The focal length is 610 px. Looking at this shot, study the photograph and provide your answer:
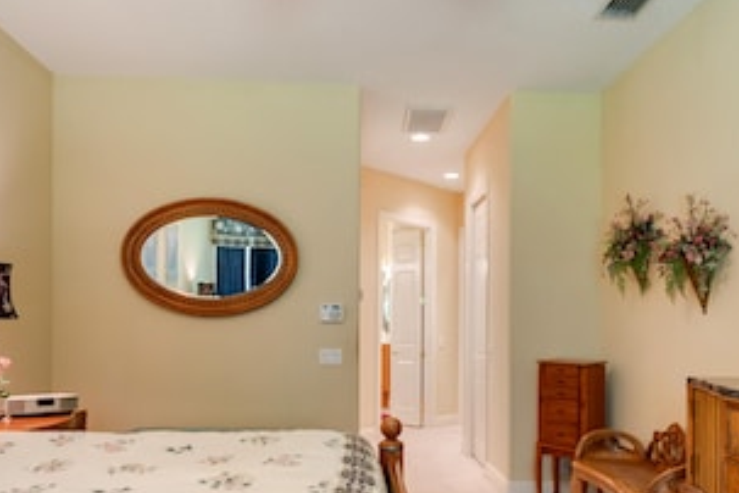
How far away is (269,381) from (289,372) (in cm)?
14

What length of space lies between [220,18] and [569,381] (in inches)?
115

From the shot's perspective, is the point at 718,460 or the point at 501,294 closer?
the point at 718,460

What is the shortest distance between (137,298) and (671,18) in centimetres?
346

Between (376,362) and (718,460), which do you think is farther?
(376,362)

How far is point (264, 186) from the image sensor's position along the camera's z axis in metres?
4.02

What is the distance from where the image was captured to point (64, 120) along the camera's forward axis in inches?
159

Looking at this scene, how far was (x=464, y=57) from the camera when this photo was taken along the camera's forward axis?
370 cm

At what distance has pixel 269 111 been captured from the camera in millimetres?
4082

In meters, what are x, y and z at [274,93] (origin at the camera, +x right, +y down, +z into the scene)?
(-0.61, -0.95, 4.10)

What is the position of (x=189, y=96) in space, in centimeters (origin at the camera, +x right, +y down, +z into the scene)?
(-115, -93, 407)

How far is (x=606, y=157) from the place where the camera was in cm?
413

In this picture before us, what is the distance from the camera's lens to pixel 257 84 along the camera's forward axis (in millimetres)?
4085

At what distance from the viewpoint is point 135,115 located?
13.3 ft

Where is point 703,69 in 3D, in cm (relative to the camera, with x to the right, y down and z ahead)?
(164, -84, 305)

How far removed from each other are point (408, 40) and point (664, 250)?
177cm

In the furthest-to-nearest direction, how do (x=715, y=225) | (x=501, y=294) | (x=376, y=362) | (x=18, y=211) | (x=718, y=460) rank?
1. (x=376, y=362)
2. (x=501, y=294)
3. (x=18, y=211)
4. (x=715, y=225)
5. (x=718, y=460)

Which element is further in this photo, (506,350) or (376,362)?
(376,362)

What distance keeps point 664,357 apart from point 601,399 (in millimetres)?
648

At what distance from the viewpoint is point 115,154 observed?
4.00m

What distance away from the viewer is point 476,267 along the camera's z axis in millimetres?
5165

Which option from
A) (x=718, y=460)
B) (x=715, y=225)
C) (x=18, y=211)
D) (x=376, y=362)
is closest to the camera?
(x=718, y=460)

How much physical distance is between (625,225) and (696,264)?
2.87 ft
